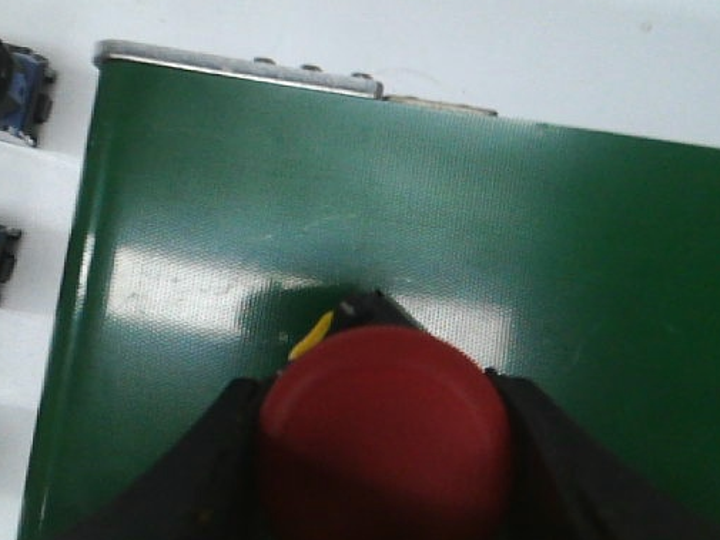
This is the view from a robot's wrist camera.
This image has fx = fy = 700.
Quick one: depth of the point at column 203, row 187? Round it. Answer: Roughly 7 inches.
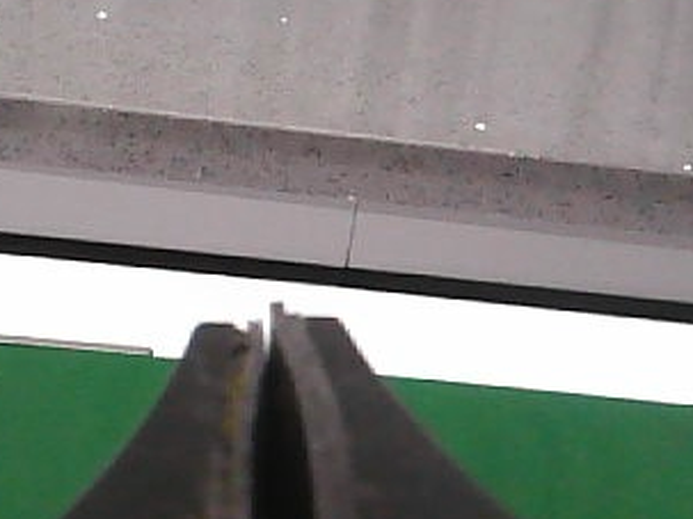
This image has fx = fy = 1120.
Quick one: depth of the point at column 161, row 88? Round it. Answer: Roughly 24 inches.
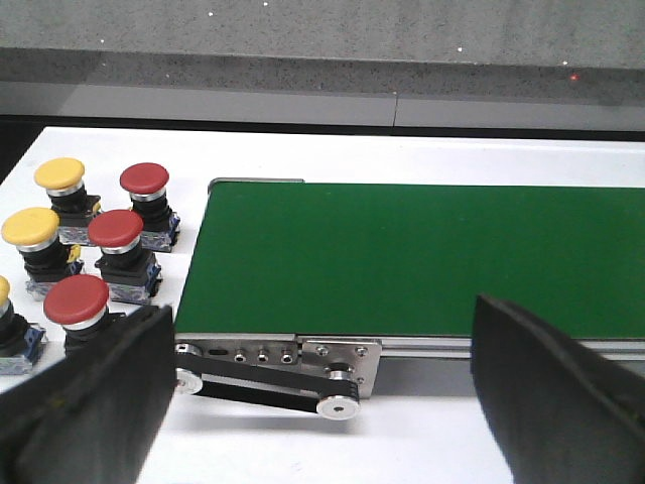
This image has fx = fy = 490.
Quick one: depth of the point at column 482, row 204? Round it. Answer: Roughly 16 inches.
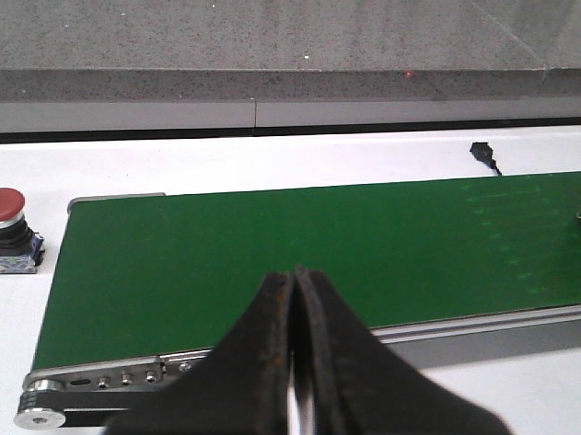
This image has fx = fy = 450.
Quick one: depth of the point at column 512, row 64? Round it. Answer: Roughly 23 inches.
